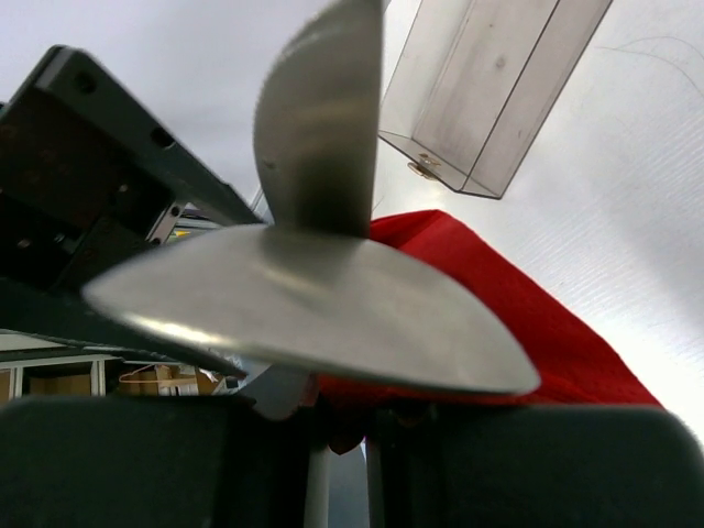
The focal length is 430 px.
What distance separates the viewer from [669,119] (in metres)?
0.306

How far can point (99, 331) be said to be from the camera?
174 millimetres

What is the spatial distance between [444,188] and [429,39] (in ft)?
0.527

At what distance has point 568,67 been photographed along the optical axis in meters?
0.365

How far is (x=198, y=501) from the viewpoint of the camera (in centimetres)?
2.9

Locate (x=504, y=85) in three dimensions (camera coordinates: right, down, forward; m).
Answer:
(0.147, -0.179, 0.415)

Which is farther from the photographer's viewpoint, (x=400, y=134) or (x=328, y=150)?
(x=400, y=134)

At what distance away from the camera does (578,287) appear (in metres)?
0.356

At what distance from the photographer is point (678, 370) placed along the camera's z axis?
29.9 centimetres

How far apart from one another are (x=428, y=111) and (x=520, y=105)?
11.8 cm

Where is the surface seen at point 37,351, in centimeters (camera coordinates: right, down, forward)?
(-175.3, 45.5, 236.0)

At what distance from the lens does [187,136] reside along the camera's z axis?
0.704m

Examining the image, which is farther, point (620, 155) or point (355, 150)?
point (620, 155)

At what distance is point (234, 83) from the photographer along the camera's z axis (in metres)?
0.652

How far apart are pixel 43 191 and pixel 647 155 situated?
37.7 centimetres

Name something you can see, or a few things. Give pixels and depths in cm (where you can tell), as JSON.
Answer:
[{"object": "red paper napkin", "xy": [528, 319]}, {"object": "utensils", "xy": [319, 308], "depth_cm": 6.4}]

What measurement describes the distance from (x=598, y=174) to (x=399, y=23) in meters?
0.346

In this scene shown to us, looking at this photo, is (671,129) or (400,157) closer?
(671,129)
